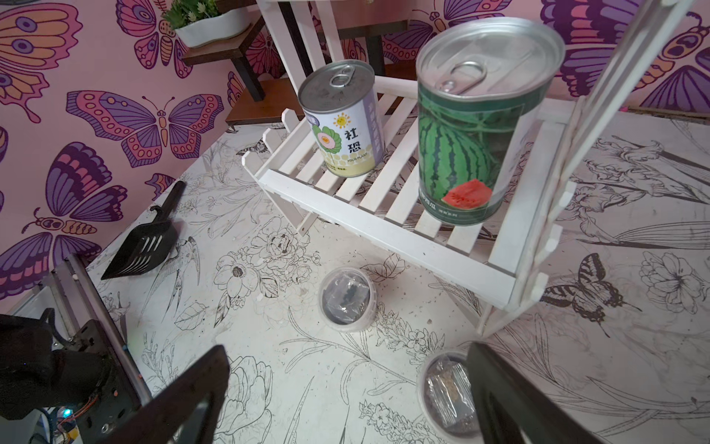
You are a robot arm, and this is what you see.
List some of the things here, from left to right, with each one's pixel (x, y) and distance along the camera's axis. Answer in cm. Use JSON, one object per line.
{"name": "black slotted spatula", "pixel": [147, 246], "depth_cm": 48.9}
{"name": "white plant pot", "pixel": [232, 23], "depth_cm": 47.7}
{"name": "brown wooden shelf", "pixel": [236, 47], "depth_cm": 47.4}
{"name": "brown wooden shelf", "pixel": [280, 95], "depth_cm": 63.3}
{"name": "watermelon tin can", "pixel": [338, 100], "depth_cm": 22.4}
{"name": "clear plastic cup", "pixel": [347, 300], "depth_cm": 28.8}
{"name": "watermelon tin can", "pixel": [483, 83], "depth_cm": 13.5}
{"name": "white wooden rack", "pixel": [506, 280], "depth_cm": 18.3}

